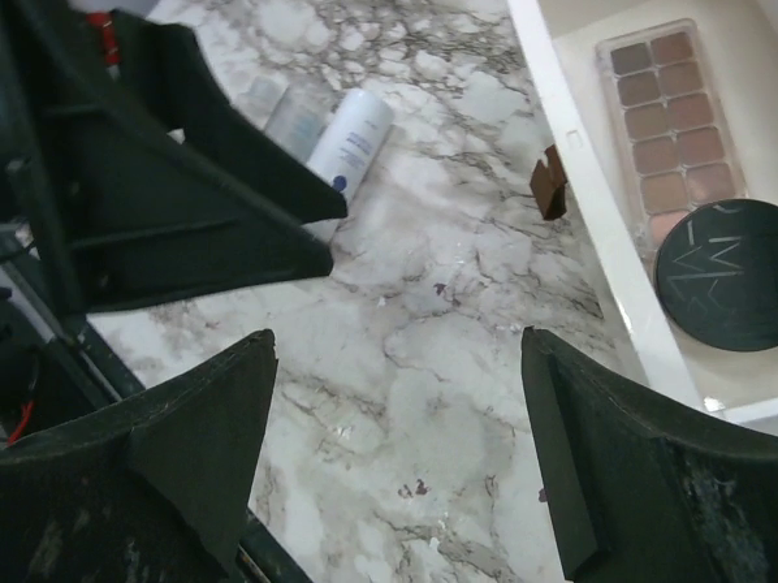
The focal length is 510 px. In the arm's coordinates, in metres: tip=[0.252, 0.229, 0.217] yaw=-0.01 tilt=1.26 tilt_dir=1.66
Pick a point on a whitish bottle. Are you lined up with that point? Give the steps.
Whitish bottle: pixel (349, 141)
Going straight down, the gripper lands at: (508, 414)
Error right in the image ≈ -0.102 m
Error up in the image ≈ 0.204 m
Image right, in the arm's axes = (cos(yaw), sin(yaw)) = (cos(-0.01), sin(-0.01)) = (1.000, -0.010)
Image up, in the arm's axes = (-sin(yaw), cos(yaw)) = (0.010, 1.000)
Move = error right × image right + error up × image up = -0.102 × (1.000, -0.010) + 0.204 × (0.010, 1.000) = (-0.100, 0.205) m
Target = tip + move = (0.252, 0.229) + (-0.100, 0.205) = (0.152, 0.434) m
Distance to move = √((-0.100)² + 0.205²) = 0.228 m
Lined up (within 0.02 m)? 0.228 ≥ 0.02, so no
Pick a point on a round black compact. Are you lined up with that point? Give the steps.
Round black compact: pixel (740, 276)
Going straight down, the gripper lands at: (508, 414)
Error right in the image ≈ 0.115 m
Error up in the image ≈ 0.036 m
Image right, in the arm's axes = (cos(yaw), sin(yaw)) = (cos(-0.01), sin(-0.01)) = (1.000, -0.010)
Image up, in the arm's axes = (-sin(yaw), cos(yaw)) = (0.010, 1.000)
Move = error right × image right + error up × image up = 0.115 × (1.000, -0.010) + 0.036 × (0.010, 1.000) = (0.115, 0.035) m
Target = tip + move = (0.252, 0.229) + (0.115, 0.035) = (0.367, 0.264) m
Distance to move = √(0.115² + 0.035²) = 0.120 m
Lined up (within 0.02 m)? 0.120 ≥ 0.02, so no
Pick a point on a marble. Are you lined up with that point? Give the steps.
Marble: pixel (442, 258)
Going straight down, the gripper lands at: (508, 414)
Error right in the image ≈ -0.041 m
Error up in the image ≈ 0.115 m
Image right, in the arm's axes = (cos(yaw), sin(yaw)) = (cos(-0.01), sin(-0.01)) = (1.000, -0.010)
Image up, in the arm's axes = (-sin(yaw), cos(yaw)) = (0.010, 1.000)
Move = error right × image right + error up × image up = -0.041 × (1.000, -0.010) + 0.115 × (0.010, 1.000) = (-0.040, 0.115) m
Target = tip + move = (0.252, 0.229) + (-0.040, 0.115) = (0.212, 0.344) m
Distance to move = √((-0.040)² + 0.115²) = 0.122 m
Lined up (within 0.02 m)? 0.122 ≥ 0.02, so no
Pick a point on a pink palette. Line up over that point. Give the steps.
Pink palette: pixel (670, 115)
Going straight down, the gripper lands at: (508, 414)
Error right in the image ≈ 0.109 m
Error up in the image ≈ 0.137 m
Image right, in the arm's axes = (cos(yaw), sin(yaw)) = (cos(-0.01), sin(-0.01)) = (1.000, -0.010)
Image up, in the arm's axes = (-sin(yaw), cos(yaw)) = (0.010, 1.000)
Move = error right × image right + error up × image up = 0.109 × (1.000, -0.010) + 0.137 × (0.010, 1.000) = (0.110, 0.136) m
Target = tip + move = (0.252, 0.229) + (0.110, 0.136) = (0.362, 0.365) m
Distance to move = √(0.110² + 0.136²) = 0.175 m
Already lined up (within 0.02 m)? 0.175 ≥ 0.02, so no
